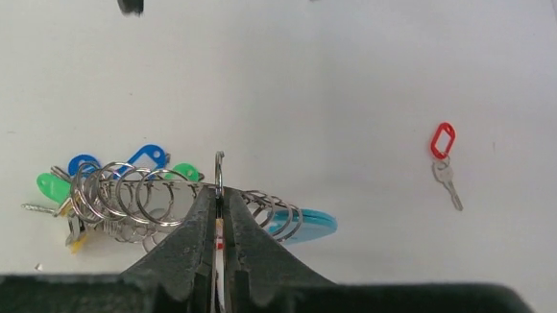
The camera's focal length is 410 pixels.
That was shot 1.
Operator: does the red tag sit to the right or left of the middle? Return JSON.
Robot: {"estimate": "right"}
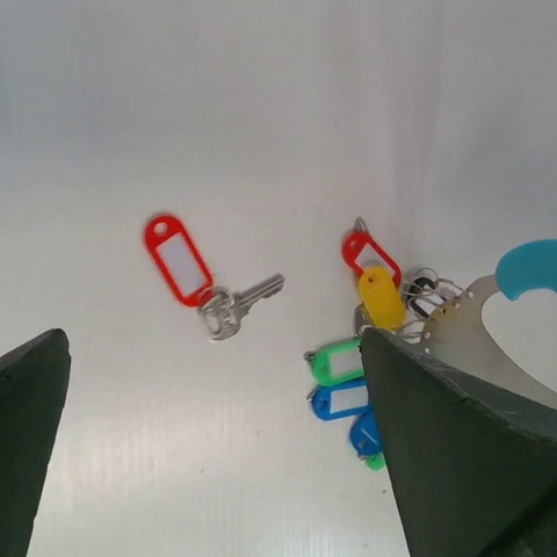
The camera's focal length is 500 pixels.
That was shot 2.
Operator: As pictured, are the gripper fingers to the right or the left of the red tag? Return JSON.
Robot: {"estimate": "right"}
